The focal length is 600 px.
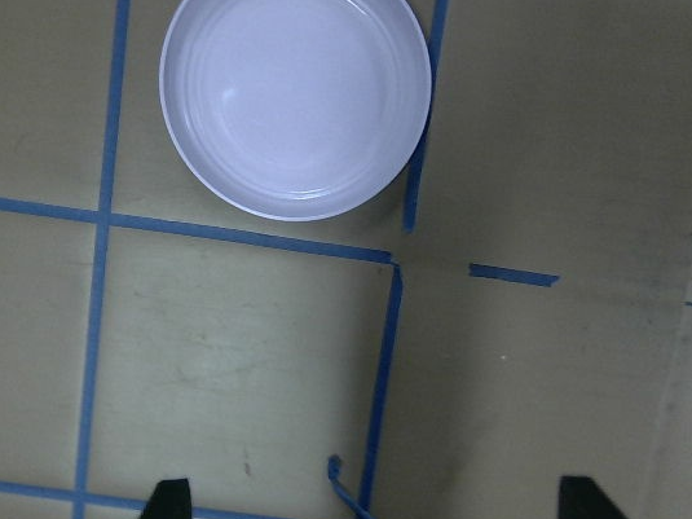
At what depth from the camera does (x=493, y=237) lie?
1.598 feet

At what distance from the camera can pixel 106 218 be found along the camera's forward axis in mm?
475

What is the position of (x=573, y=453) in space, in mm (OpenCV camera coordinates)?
(195, 167, 515)

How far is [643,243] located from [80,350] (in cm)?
46.9

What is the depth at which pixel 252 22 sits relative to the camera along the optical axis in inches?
17.80

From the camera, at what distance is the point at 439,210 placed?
0.482m

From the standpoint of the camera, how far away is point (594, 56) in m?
0.471

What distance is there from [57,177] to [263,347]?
0.212 meters

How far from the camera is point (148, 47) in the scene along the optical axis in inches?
18.04

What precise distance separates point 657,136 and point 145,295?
1.412 feet

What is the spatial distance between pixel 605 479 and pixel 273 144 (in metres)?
0.400

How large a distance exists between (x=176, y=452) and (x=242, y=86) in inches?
12.08

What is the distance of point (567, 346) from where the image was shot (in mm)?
502

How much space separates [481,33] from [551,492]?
387 millimetres

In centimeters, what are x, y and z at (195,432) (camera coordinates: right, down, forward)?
(-12.7, 14.6, 50.1)

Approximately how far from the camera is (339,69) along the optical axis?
45.9cm

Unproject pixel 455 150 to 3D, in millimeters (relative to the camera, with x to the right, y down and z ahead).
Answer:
(87, -86, 476)

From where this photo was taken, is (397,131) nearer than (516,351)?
Yes

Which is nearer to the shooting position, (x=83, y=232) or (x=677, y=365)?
(x=83, y=232)

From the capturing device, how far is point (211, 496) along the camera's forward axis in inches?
20.05
